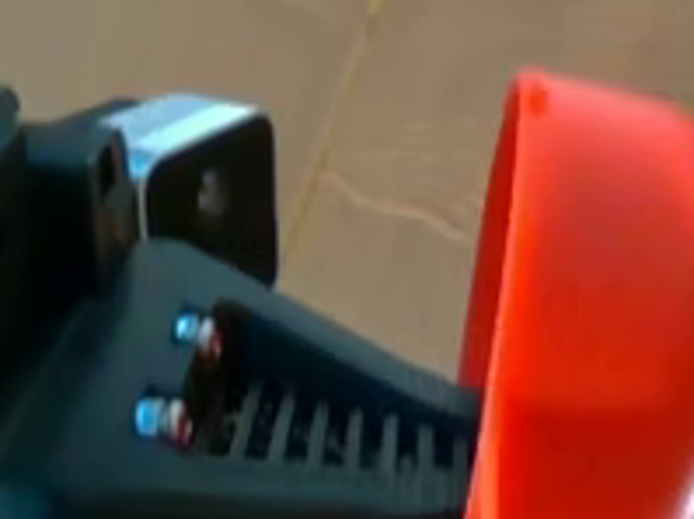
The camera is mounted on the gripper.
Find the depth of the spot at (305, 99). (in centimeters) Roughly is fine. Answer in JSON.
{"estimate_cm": 90}
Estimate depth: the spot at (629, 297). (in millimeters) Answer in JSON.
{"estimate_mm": 118}
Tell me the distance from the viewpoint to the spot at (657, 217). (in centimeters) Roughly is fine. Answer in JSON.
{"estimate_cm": 12}
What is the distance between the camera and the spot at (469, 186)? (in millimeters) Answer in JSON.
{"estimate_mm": 665}
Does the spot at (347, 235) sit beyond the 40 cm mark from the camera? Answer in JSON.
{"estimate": true}
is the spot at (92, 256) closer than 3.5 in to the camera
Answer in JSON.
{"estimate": false}
